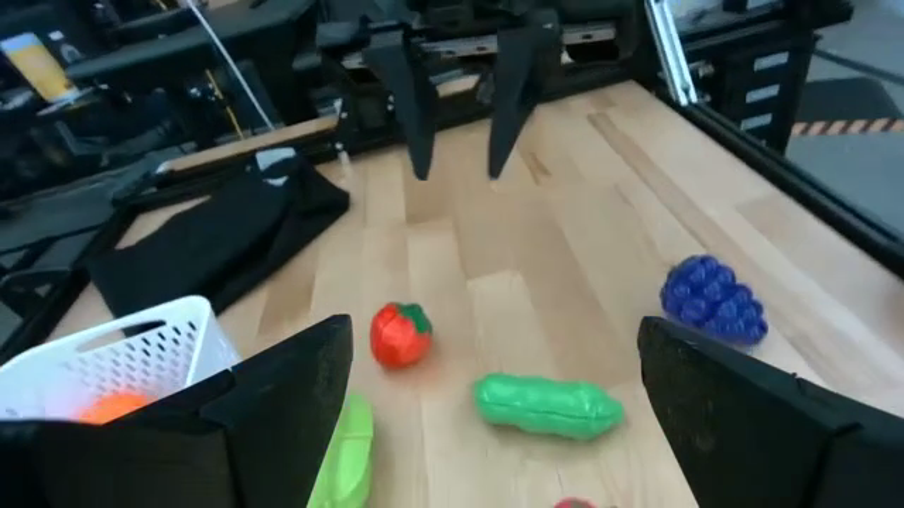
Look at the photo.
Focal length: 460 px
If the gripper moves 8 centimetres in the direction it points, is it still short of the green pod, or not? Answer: Yep.
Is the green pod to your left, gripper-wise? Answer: Nope.
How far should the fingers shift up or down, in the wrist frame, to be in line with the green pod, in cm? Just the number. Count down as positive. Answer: 11.2
